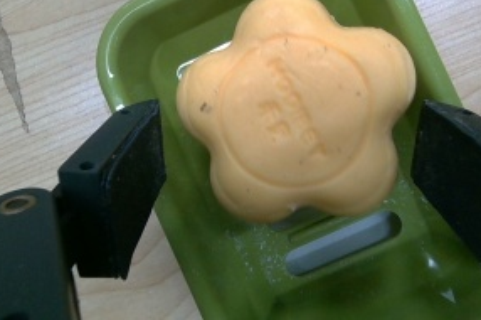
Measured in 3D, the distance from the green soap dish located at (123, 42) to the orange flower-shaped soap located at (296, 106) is 62 mm.
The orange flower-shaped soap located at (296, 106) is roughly 49 mm across.
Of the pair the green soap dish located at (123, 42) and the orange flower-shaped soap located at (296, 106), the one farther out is the green soap dish.
